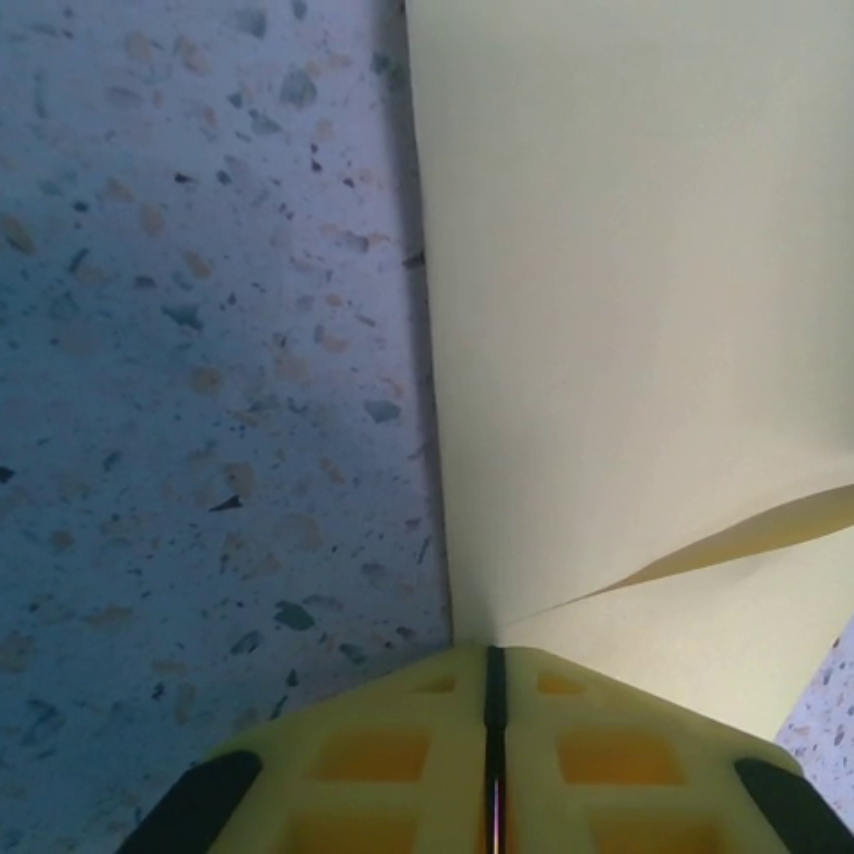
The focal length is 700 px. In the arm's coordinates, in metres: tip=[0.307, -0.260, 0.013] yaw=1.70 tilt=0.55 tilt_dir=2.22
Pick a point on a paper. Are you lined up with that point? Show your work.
Paper: at (691, 203)
Going straight down, the gripper lands at: (487, 669)
Offset right in the image ~ 0.030 m
Offset up in the image ~ 0.063 m
Image right, in the arm's axes = (cos(yaw), sin(yaw)) = (cos(1.70), sin(1.70)) = (-0.129, 0.992)
Image up, in the arm's axes = (-sin(yaw), cos(yaw)) = (-0.992, -0.129)
Move = offset right * image right + offset up * image up = 0.030 * (-0.129, 0.992) + 0.063 * (-0.992, -0.129) = (-0.066, 0.022) m
Target = tip + move = (0.307, -0.260) + (-0.066, 0.022) = (0.241, -0.238) m
Length of the move = sqrt((-0.066)**2 + 0.022**2) = 0.070 m
Lined up (within 0.02 m)? 0.070 >= 0.02, so no
